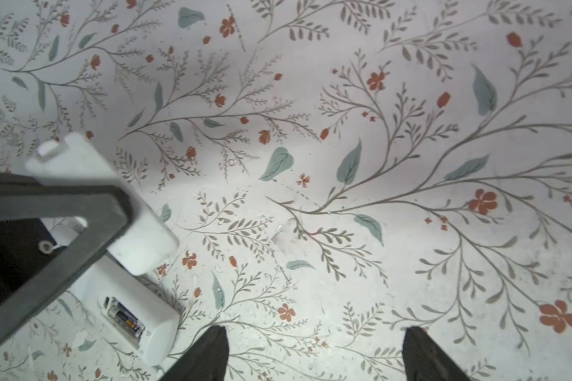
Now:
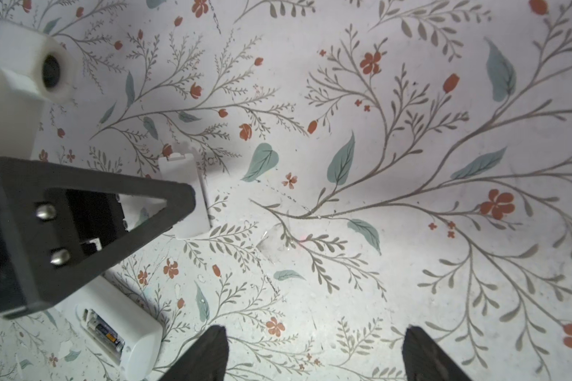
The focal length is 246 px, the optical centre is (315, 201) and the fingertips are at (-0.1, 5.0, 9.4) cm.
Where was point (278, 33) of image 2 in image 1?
[296, 53]
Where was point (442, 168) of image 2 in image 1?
[436, 170]
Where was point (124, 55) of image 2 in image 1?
[155, 67]
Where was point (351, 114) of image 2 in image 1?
[358, 123]
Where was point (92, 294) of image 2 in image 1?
[114, 283]
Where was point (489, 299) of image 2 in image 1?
[477, 284]
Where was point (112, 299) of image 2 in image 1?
[132, 289]
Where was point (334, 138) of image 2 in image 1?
[343, 144]
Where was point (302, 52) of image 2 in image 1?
[316, 70]
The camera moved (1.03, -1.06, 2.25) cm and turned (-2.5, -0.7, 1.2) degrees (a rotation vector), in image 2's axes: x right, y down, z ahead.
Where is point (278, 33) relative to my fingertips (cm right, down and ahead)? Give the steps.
In image 1: (296, 53)
Lens distortion: small
Without the rotation = (296, 53) rotated by (2.5, 0.7, -1.2) degrees = (295, 39)
Disparity in x = 295 − 278 = 17 px
Pixels from centre = 295 − 315 = -20 px
Depth = (focal length × move right − pixels from centre × move ahead) / disparity = (246 × 1.03 − (-20) × 2.25) / 17 = (253.38 − (-45)) / 17 = 298.38 / 17 = 17.6 cm
Right of the camera ≈ -2.6 cm
Down from the camera ≈ -11.3 cm
From the fingertips = (right, down, depth) − fingertips = (-2.6, -11.3, 17.6) − (-0.1, 5.0, 9.4) = (-2.5, -16.3, 8.2) cm
Would the fingertips close on that exact spot? no
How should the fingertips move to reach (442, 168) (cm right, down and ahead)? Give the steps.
In image 1: (436, 170)
Lens distortion: small
Without the rotation = (436, 170) rotated by (2.5, 0.7, -1.2) degrees = (440, 156)
Disparity in y = 156 − 168 = -12 px
Pixels from centre = 156 − 201 = -45 px
Depth = (focal length × move down − pixels from centre × move ahead) / disparity = (246 × (-1.06) − (-45) × 2.25) / (-12) = (-260.76 − (-101.25)) / (-12) = -159.51 / (-12) = 13.3 cm
Right of the camera = (x − centre x) × depth / focal length = (442 − 315) × 13.3 / 246 = 6.9 cm
Down from the camera = (y − centre y) × depth / focal length = (168 − 201) × 13.3 / 246 = -1.8 cm
From the fingertips = (right, down, depth) − fingertips = (6.9, -1.8, 13.3) − (-0.1, 5.0, 9.4) = (7.0, -6.8, 3.9) cm
Would the fingertips close on that exact spot? no
